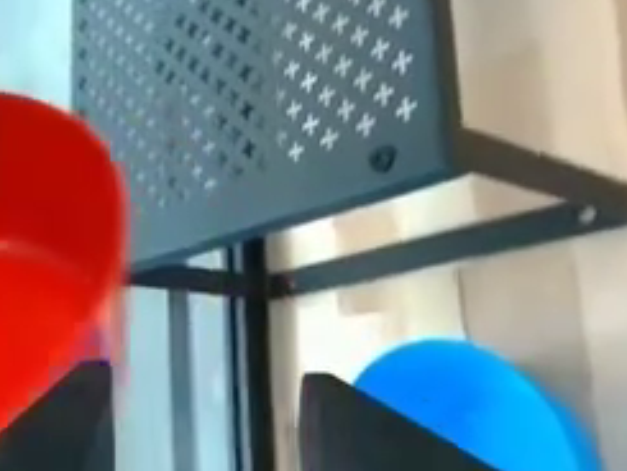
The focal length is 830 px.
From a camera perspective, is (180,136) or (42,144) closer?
(42,144)

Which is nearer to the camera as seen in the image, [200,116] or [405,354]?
[200,116]

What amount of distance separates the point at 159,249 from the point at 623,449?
0.20 m

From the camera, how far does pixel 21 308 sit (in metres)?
0.20

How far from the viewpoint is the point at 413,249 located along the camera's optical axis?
43.3 centimetres

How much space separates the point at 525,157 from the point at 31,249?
17.2 centimetres

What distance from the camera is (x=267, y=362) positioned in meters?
0.49

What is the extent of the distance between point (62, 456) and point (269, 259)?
1.391 feet

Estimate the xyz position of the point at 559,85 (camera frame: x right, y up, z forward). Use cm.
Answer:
(10.3, 6.5, 39.4)

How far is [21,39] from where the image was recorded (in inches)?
103.91

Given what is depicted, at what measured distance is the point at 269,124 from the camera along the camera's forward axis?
316mm

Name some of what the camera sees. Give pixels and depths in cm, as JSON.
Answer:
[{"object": "blue bowl", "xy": [477, 421], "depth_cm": 39.3}]

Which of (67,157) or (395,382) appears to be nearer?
(67,157)

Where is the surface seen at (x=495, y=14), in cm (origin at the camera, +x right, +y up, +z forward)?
(8.2, 10.4, 42.1)

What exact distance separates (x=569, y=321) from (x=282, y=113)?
155mm

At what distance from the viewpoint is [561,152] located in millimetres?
388

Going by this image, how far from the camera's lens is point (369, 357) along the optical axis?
442 mm

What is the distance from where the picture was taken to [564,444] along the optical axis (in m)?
0.32
